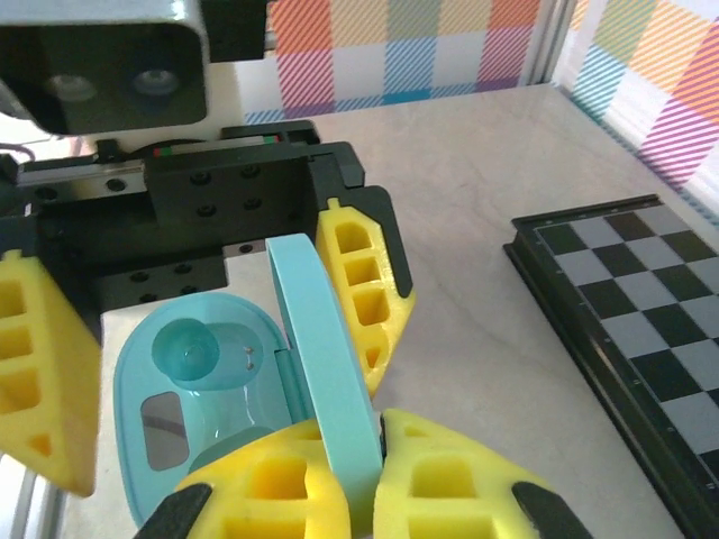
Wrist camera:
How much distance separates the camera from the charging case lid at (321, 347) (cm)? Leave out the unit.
7.0
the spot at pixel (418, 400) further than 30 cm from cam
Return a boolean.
true
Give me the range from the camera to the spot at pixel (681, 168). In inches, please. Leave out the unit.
22.6
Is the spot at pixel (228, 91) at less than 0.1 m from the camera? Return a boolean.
false
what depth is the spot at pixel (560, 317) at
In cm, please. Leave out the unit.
41.9
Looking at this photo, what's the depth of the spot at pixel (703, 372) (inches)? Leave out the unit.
13.9
